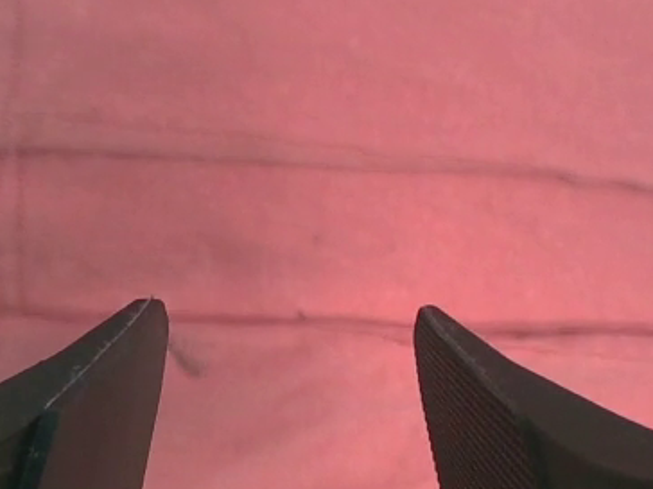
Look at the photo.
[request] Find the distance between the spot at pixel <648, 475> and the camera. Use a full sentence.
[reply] The spot at pixel <648, 475> has a depth from the camera of 6.2 centimeters.
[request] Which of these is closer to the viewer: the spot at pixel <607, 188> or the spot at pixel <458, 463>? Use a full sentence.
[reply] Out of the spot at pixel <607, 188> and the spot at pixel <458, 463>, closest to the camera is the spot at pixel <458, 463>.
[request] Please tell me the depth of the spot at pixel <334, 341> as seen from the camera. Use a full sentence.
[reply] Along the camera's viewing axis, the spot at pixel <334, 341> is 22.1 centimeters out.
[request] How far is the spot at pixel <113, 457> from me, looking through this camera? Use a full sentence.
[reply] The photo places the spot at pixel <113, 457> at a depth of 10.9 centimeters.
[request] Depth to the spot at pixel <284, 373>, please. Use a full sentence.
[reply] The z-distance from the camera to the spot at pixel <284, 373> is 22.0 centimeters.
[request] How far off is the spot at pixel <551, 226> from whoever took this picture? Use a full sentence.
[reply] The range from the camera to the spot at pixel <551, 226> is 22.4 centimeters.
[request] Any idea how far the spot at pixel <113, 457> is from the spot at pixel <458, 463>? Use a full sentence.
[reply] The segment joining the spot at pixel <113, 457> and the spot at pixel <458, 463> has a length of 5.3 centimeters.
